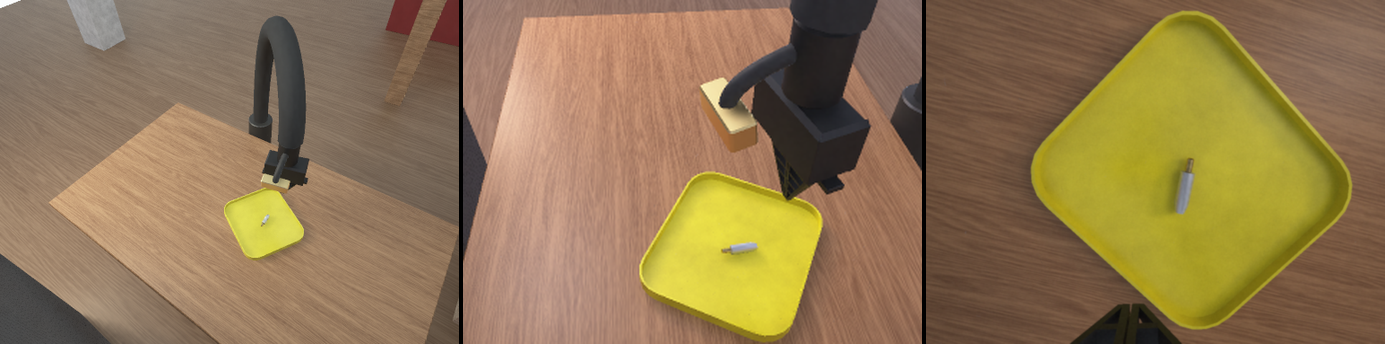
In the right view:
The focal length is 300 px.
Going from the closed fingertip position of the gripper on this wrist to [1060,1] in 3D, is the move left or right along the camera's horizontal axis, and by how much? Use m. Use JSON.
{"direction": "left", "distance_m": 0.059}

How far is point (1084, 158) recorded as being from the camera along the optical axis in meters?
0.23

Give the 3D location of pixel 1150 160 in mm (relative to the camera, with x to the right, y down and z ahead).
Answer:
(-4, -9, 234)

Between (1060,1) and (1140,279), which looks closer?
(1060,1)

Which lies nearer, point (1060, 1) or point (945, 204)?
point (1060, 1)

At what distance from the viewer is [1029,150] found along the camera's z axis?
23.3 cm

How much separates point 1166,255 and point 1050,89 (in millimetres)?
157

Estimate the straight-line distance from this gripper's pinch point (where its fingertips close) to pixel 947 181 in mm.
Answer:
199

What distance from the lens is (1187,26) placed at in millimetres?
220

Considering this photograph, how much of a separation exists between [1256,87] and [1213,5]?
0.218 ft

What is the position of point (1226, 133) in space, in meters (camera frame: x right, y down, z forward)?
(0.054, -0.029, 0.233)

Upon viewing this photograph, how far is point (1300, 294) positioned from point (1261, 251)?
5.5 cm

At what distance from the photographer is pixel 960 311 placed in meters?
0.25

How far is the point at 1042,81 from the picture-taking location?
22.5 cm

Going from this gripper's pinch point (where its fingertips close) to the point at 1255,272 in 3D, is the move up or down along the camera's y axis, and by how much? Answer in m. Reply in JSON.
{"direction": "down", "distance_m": 0.032}

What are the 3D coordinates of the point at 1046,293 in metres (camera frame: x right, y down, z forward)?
(-0.091, 0.101, 0.252)

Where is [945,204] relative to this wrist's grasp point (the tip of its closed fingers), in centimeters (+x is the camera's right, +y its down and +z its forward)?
(-15.5, -2.6, 12.4)

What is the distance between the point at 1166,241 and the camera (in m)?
0.24

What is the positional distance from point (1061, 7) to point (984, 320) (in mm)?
256

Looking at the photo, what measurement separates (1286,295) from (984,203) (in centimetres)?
25.9

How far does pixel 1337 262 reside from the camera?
0.26 meters

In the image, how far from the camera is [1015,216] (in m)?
0.24

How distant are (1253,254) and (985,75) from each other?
249 millimetres

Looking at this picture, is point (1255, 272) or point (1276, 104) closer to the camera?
point (1276, 104)

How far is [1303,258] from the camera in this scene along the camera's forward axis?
0.26 meters
